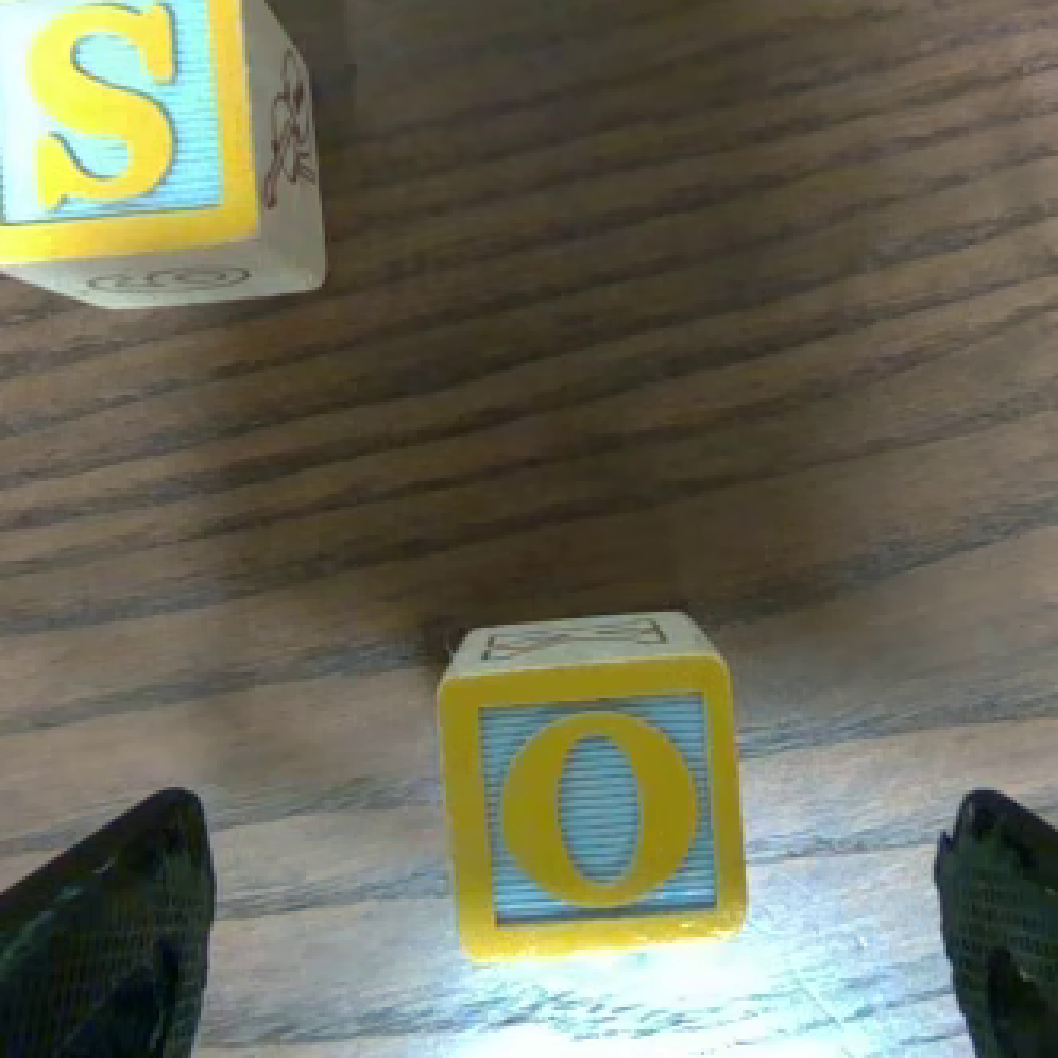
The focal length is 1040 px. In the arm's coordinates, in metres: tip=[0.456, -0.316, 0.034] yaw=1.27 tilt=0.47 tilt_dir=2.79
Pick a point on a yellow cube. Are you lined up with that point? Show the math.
Yellow cube: pixel (584, 702)
Going straight down, the gripper lands at: (556, 825)
Gap right in the image ~ 0.002 m
Gap up in the image ~ 0.012 m
Image right, in the arm's axes = (cos(yaw), sin(yaw)) = (cos(1.27), sin(1.27)) = (0.296, 0.955)
Image up, in the arm's axes = (-sin(yaw), cos(yaw)) = (-0.955, 0.296)
Move = gap right * image right + gap up * image up = 0.002 * (0.296, 0.955) + 0.012 * (-0.955, 0.296) = (-0.011, 0.005) m
Target = tip + move = (0.456, -0.316) + (-0.011, 0.005) = (0.445, -0.311) m
Length of the move = sqrt((-0.011)**2 + 0.005**2) = 0.012 m
Lined up (within 0.02 m)? 0.012 < 0.02, so yes
